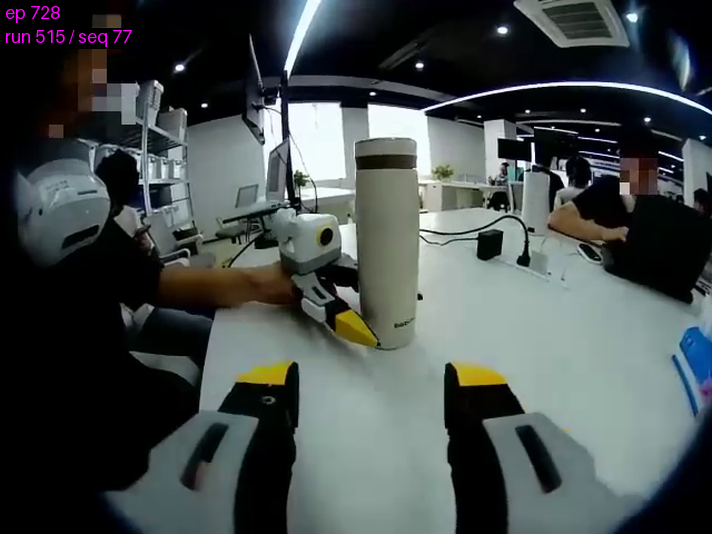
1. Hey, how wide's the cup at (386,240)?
I'd put it at 6.0 centimetres.
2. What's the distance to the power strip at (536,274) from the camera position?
It's roughly 39.3 centimetres from the lens.
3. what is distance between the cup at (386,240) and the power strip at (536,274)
Around 37.6 centimetres, point to point.
